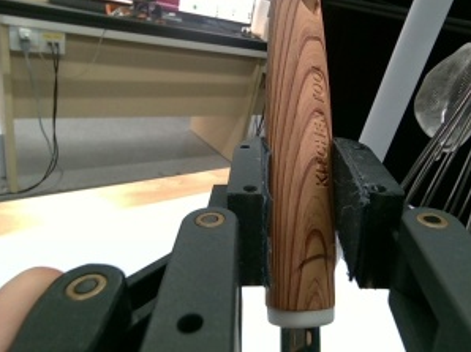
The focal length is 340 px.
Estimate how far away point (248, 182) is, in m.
0.083
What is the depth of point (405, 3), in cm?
124.7
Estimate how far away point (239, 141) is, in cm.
210.7
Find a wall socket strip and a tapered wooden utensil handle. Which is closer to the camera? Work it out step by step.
Wall socket strip: pixel (38, 37), depth ≈ 120.0 cm
Tapered wooden utensil handle: pixel (301, 292), depth ≈ 9.1 cm
Comparison: 9.1 < 120.0
Closer to the camera: tapered wooden utensil handle
